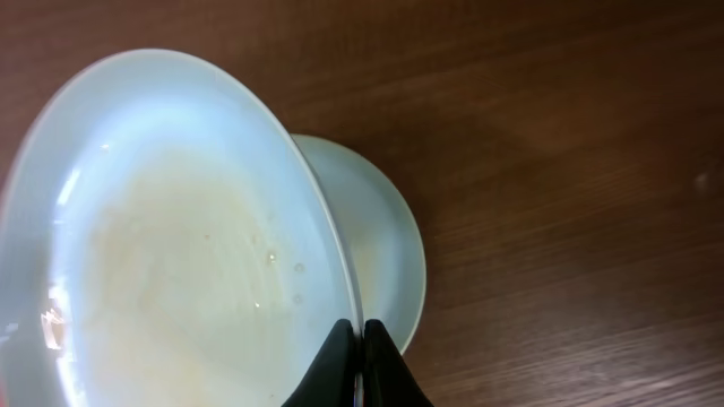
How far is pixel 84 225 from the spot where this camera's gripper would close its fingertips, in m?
0.124

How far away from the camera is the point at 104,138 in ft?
0.461

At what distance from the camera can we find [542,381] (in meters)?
0.248

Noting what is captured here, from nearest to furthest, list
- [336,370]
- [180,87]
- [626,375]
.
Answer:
1. [336,370]
2. [180,87]
3. [626,375]

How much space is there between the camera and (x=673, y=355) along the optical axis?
24.7 cm

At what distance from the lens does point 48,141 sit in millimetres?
138

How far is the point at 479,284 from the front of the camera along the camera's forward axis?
0.844 feet

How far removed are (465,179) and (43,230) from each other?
238mm

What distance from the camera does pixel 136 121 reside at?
13.6cm

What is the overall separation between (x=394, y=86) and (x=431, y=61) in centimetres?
3.4

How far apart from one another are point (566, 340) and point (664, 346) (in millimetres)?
66

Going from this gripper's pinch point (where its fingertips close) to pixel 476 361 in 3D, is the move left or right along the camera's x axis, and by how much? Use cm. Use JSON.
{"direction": "right", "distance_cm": 8.2}

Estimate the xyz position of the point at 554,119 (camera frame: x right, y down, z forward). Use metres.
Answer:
(0.144, -0.061, 0.268)

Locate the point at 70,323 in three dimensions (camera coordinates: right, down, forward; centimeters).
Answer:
(-11.1, 4.7, 14.0)

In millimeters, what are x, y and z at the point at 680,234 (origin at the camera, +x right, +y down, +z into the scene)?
(226, 23, 255)

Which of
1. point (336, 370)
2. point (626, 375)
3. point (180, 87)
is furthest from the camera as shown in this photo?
point (626, 375)

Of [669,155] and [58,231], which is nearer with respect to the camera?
[58,231]

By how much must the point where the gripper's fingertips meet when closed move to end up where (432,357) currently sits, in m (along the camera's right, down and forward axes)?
(0.051, 0.073, 0.158)

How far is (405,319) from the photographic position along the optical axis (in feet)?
0.837

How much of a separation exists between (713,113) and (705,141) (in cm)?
2.2

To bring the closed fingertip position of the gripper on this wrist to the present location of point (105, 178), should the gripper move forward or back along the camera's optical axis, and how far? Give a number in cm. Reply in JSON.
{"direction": "forward", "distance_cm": 4.8}

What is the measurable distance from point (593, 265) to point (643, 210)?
0.176ft

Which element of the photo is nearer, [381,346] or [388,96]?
[381,346]

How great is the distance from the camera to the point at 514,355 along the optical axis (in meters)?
0.251

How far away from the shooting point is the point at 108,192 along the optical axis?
142mm

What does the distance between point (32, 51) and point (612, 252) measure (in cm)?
46.7

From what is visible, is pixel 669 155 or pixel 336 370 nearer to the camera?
pixel 336 370
